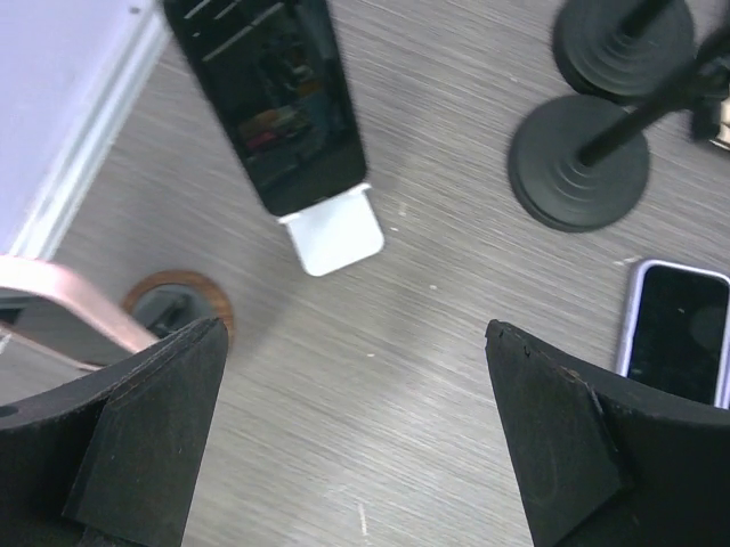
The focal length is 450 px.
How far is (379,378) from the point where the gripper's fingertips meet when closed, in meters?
0.210

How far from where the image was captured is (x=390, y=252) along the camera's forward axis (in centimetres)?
35.8

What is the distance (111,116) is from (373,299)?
274 millimetres

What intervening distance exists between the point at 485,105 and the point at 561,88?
0.216ft

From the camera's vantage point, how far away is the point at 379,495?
0.342m

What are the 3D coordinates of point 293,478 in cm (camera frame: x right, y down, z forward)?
(-5.6, 15.6, 34.3)

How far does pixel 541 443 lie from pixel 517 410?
0.016 meters

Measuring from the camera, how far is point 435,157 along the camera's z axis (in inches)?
14.36

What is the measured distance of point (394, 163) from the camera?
0.365 m

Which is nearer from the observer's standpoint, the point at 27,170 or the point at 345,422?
the point at 345,422

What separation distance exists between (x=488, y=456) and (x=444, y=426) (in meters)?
0.041

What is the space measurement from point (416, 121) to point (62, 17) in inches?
11.78

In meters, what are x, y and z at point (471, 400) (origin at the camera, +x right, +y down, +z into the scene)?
(0.082, 0.097, 0.347)

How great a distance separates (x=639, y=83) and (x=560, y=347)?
21.9cm

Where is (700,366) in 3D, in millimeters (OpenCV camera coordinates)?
(257, 69, 339)

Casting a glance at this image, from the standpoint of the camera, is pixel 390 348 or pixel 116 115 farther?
pixel 116 115

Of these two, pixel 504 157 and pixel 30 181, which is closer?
pixel 504 157

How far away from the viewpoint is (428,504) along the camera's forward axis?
0.341 m

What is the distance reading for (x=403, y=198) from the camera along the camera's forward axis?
0.362 m

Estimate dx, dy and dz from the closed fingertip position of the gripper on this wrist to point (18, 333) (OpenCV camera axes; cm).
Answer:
(-17.0, 1.0, 7.2)

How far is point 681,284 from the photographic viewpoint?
0.345 metres

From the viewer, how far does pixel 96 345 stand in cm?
22.6

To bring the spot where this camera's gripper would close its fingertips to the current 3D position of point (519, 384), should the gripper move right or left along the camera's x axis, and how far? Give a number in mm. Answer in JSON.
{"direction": "right", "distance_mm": 44}

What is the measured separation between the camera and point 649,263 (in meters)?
0.348

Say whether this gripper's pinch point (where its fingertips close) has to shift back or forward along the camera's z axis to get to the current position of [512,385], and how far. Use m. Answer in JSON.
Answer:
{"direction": "back", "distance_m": 0.025}
